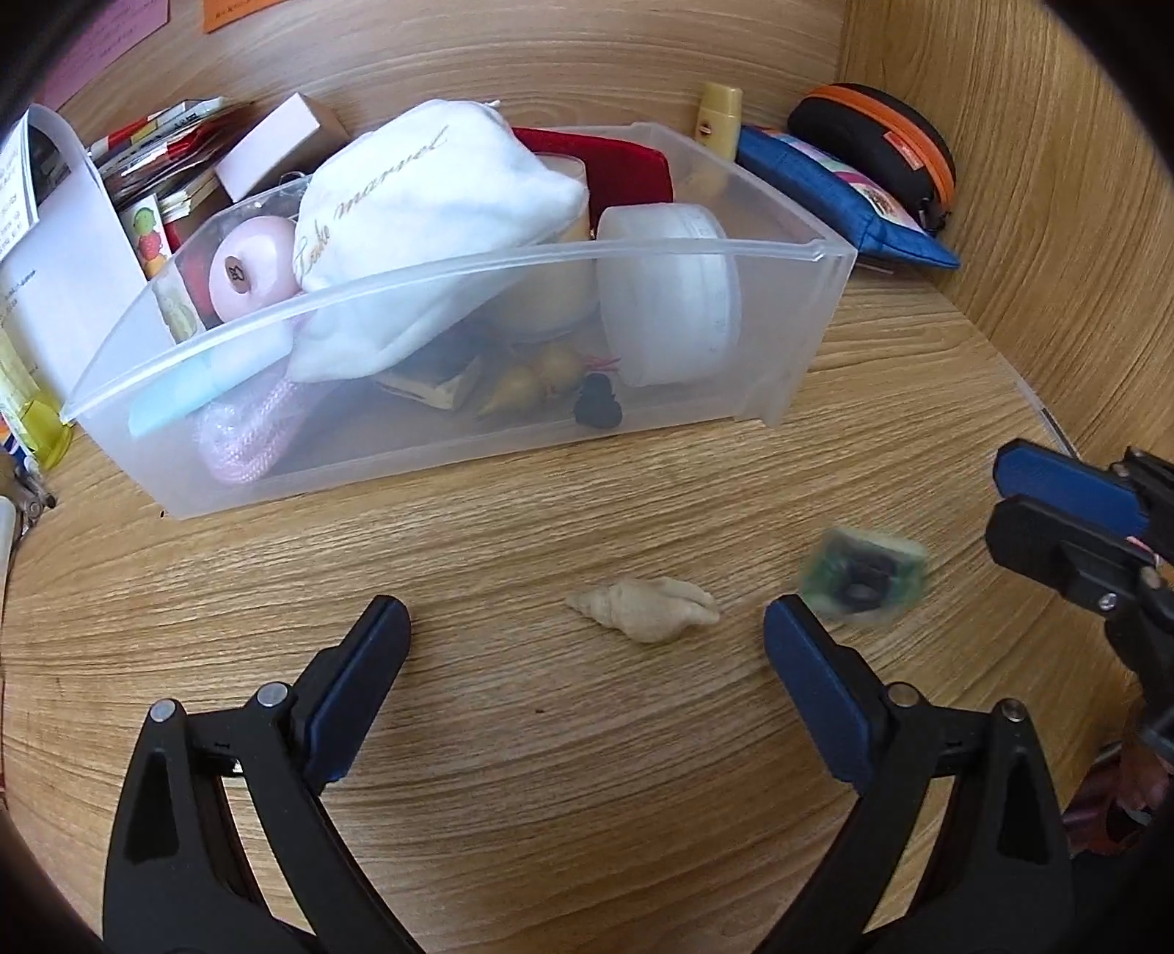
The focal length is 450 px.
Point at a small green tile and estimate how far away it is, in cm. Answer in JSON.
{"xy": [865, 579], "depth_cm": 12.1}
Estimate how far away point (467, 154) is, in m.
0.10
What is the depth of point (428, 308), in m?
0.10
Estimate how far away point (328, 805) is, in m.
0.08
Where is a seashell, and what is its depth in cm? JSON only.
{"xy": [646, 607], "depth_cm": 10.9}
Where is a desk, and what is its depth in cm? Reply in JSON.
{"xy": [513, 734], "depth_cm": 10.1}
